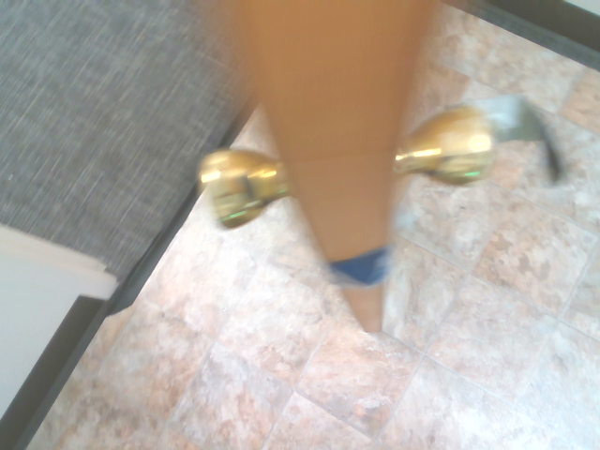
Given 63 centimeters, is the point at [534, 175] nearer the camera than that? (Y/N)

N.

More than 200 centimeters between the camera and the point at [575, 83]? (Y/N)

N.

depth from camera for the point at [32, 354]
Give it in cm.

116.1 centimeters.

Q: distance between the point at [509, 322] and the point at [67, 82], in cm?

113.4 centimeters.

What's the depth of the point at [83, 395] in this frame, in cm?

121.2 centimeters.

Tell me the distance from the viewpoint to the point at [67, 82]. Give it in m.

1.366 meters.

